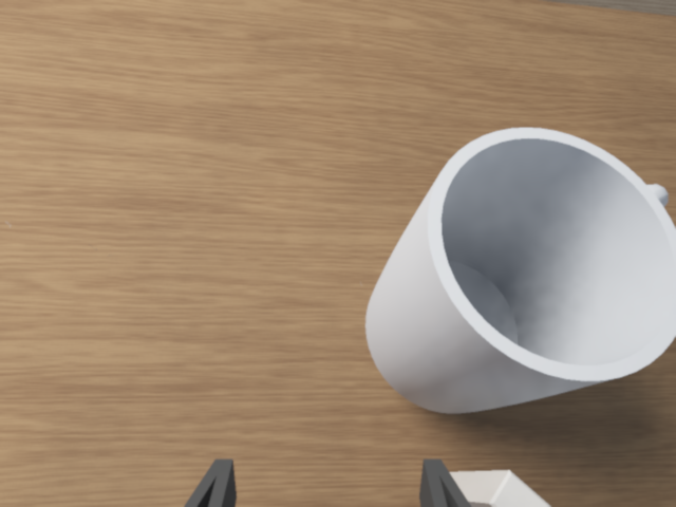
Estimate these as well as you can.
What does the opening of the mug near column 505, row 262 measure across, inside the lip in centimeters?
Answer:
7.1
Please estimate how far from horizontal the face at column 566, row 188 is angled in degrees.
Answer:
90
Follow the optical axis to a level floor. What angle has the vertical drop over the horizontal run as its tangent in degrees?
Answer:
65
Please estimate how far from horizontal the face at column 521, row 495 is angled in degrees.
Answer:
0
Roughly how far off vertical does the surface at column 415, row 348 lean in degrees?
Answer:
1
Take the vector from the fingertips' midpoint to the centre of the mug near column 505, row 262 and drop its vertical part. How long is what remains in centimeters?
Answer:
9.0
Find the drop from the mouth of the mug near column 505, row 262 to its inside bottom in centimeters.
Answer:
9.4
